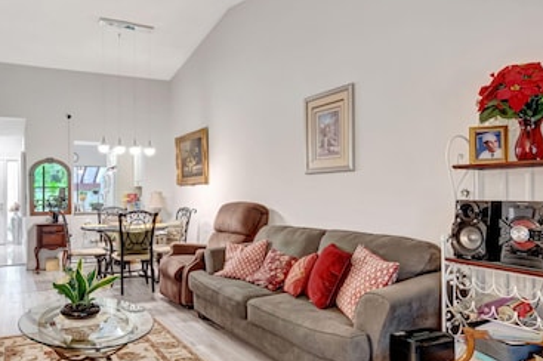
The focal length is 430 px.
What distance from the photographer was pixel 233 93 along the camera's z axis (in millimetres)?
5513

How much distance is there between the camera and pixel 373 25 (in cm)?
358

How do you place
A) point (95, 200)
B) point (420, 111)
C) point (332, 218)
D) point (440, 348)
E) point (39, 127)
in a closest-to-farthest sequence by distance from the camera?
point (440, 348) → point (420, 111) → point (332, 218) → point (39, 127) → point (95, 200)

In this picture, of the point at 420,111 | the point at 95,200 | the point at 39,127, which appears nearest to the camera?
the point at 420,111

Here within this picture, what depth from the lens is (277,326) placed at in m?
2.95

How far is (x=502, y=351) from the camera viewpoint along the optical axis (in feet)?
7.40

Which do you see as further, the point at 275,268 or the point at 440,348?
the point at 275,268

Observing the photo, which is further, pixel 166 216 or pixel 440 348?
pixel 166 216

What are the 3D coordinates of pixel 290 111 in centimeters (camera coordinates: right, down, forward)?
(17, -71, 448)

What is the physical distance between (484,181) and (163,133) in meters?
5.68

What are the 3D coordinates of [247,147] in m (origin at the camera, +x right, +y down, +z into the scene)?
(-0.32, -0.41, 5.21)

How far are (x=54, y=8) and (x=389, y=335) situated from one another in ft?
16.4

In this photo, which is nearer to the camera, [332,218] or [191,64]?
[332,218]

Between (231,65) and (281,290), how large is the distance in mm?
3114

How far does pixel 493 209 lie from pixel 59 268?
19.4 ft

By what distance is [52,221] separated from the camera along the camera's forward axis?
253 inches

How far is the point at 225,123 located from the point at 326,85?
1986 millimetres

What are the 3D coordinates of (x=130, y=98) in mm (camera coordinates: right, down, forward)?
(-2518, -1467, 7266)

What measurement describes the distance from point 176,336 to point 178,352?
0.38 metres

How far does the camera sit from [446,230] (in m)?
3.09

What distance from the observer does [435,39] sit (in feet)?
10.4

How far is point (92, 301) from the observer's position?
280 cm

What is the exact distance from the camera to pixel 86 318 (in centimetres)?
252
